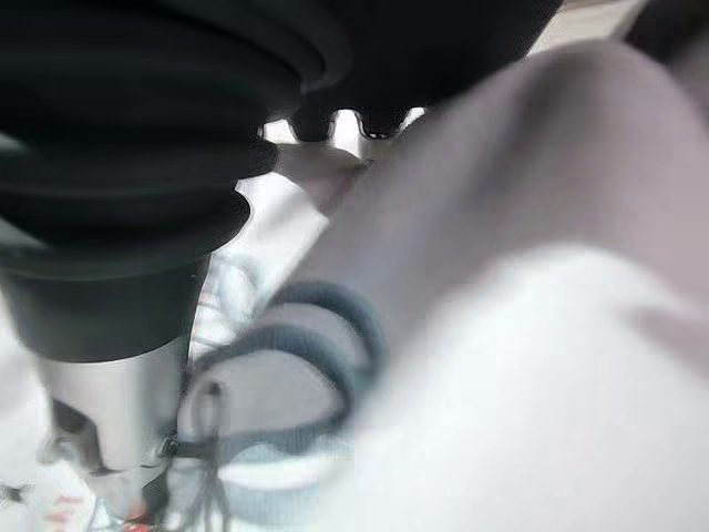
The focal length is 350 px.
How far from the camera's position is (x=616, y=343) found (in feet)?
0.172

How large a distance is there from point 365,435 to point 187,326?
34 millimetres

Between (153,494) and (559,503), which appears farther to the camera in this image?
(153,494)

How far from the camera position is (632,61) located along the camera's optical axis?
0.215 feet

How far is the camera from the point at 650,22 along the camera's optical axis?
85 millimetres

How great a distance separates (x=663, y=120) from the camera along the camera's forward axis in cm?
6.1

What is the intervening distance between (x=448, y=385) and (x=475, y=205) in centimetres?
3.2

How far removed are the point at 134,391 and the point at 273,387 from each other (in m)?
0.022

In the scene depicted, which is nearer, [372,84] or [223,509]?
[223,509]

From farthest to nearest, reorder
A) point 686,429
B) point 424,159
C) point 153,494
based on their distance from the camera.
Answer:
1. point 153,494
2. point 424,159
3. point 686,429

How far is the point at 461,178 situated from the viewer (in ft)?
0.217

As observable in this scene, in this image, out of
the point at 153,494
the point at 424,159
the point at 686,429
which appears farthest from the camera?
the point at 153,494

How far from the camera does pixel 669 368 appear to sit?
0.050 meters

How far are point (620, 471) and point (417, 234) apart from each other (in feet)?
0.149

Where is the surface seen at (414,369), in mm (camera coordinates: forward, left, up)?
(58, -12, -14)

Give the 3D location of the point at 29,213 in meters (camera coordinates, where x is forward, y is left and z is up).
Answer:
(0.039, 0.035, 0.008)

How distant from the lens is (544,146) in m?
0.064

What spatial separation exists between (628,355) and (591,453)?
1.5cm

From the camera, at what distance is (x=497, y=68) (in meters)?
0.070

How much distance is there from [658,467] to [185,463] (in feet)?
0.310

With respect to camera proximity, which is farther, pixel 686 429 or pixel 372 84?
pixel 372 84

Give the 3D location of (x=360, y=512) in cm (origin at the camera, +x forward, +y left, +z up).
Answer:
(5.6, -0.3, -3.6)

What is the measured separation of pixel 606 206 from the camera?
57 mm
